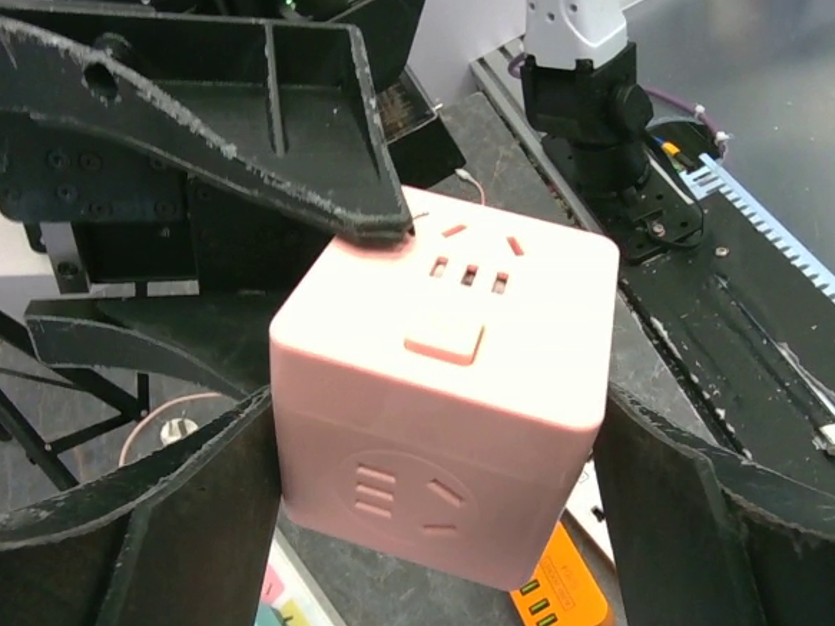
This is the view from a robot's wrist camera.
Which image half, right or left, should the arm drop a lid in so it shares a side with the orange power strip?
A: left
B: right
B
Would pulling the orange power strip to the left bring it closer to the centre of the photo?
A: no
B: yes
B
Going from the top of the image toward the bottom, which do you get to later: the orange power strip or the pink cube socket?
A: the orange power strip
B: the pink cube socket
A
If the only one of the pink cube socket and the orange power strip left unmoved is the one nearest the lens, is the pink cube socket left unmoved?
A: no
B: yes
B
